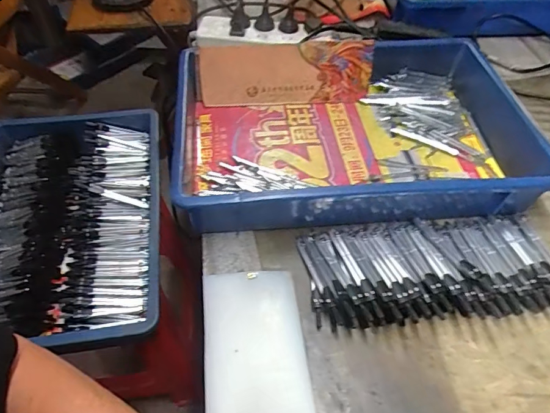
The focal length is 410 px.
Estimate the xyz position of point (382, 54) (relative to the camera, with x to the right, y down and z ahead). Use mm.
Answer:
(150, -213, 573)

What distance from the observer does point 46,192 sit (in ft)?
1.996

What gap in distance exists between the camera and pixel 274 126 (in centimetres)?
56.4

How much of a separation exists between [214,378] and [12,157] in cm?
52.6

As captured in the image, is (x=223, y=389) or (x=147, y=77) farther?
(x=147, y=77)

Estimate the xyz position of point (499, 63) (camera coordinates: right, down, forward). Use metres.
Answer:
(0.362, -0.231, 0.667)

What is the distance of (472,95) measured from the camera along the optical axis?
594mm

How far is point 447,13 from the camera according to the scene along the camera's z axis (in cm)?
68.4

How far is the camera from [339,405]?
0.360m

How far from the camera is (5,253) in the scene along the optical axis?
0.554 meters

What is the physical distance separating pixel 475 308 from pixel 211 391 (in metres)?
0.261

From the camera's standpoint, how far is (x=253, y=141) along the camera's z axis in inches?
21.44

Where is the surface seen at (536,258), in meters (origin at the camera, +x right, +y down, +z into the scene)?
(0.274, 0.054, 0.435)

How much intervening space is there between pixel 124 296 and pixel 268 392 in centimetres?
28.3

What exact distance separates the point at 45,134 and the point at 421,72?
1.994ft

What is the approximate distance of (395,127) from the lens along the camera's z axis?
56.9 cm

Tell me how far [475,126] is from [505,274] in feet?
0.788

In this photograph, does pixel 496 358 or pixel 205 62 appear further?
pixel 205 62

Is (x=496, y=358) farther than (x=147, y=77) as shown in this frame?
No

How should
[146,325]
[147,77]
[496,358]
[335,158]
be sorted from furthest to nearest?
[147,77], [335,158], [146,325], [496,358]

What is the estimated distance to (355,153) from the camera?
0.542 metres

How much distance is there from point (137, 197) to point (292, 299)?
343 millimetres

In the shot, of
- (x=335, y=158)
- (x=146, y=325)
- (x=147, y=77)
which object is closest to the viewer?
(x=146, y=325)
